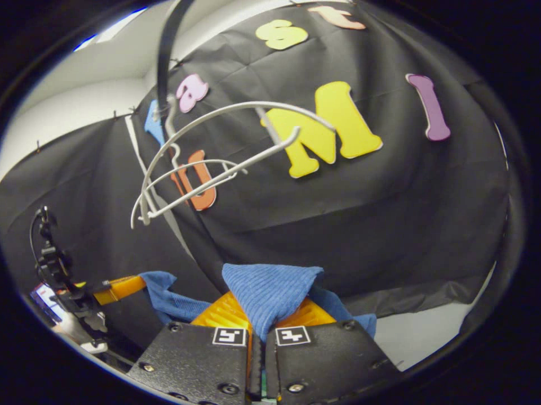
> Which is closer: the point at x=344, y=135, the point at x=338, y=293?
The point at x=344, y=135.
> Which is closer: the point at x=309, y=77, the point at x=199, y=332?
The point at x=199, y=332.
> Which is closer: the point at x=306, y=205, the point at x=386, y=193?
The point at x=386, y=193.
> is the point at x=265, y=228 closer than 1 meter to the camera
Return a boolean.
True
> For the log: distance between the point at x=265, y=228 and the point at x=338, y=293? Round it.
0.57 meters.
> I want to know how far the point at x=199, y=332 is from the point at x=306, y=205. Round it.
0.64 meters.
